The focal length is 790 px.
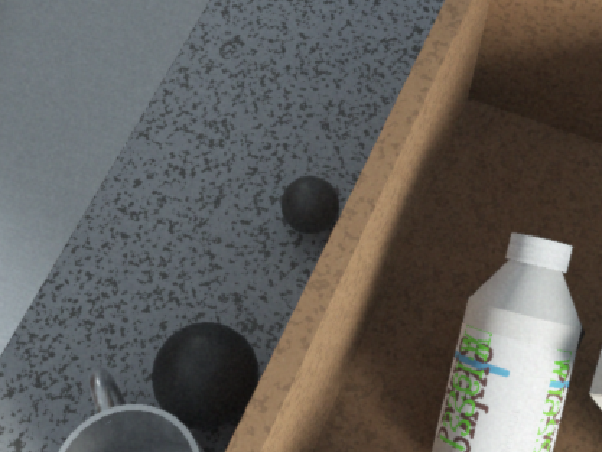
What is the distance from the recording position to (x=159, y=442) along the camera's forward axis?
1.585ft

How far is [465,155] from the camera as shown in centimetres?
56.8

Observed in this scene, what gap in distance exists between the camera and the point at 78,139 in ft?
4.95

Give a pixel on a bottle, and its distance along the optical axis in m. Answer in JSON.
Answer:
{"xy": [510, 376], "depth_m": 0.358}

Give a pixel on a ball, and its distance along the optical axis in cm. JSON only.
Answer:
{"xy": [205, 376], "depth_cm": 44.2}

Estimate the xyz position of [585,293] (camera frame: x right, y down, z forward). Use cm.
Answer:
(18.9, 4.5, 51.4)

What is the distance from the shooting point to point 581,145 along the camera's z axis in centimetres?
56.8

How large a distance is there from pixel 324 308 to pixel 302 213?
0.599 feet

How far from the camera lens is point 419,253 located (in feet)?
1.75

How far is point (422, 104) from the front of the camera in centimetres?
38.8

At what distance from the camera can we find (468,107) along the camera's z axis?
1.928ft

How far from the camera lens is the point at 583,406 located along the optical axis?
1.576ft

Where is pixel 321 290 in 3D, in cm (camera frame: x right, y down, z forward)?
(0.9, 2.8, 34.4)
